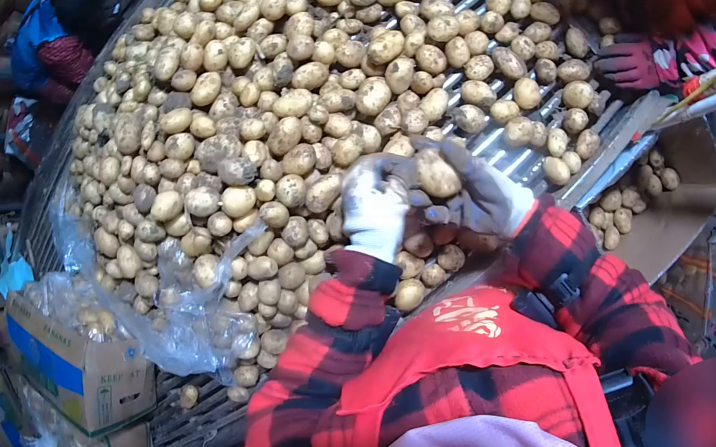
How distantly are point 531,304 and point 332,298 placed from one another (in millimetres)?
248

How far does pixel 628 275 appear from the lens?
299mm

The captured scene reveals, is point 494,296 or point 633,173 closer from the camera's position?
point 494,296

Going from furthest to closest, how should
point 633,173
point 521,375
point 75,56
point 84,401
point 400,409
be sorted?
point 75,56 → point 633,173 → point 84,401 → point 400,409 → point 521,375

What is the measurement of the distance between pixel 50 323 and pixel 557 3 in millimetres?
1305

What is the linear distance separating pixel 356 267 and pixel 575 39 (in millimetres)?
549

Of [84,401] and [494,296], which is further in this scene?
[84,401]

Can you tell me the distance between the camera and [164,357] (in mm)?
582

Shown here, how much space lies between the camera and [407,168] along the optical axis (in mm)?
400

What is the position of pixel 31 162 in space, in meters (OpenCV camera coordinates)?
(-2.289, -0.365, 1.524)

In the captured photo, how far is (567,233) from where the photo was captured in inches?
13.42

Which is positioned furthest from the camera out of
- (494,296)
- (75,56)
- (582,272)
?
(75,56)

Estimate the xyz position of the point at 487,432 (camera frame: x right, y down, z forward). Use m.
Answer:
(0.072, 0.117, 0.153)

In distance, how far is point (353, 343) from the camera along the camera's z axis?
0.39 metres

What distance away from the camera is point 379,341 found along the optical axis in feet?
1.46

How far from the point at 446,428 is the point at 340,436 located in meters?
0.11

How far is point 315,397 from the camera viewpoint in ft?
1.16

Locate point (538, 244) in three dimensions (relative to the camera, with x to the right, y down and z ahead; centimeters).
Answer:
(21.2, 2.8, 36.1)

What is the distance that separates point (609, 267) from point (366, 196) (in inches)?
11.92

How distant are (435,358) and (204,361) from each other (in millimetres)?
478

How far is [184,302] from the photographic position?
540 millimetres

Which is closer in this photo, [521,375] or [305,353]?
[521,375]

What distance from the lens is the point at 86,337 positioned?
54.7cm
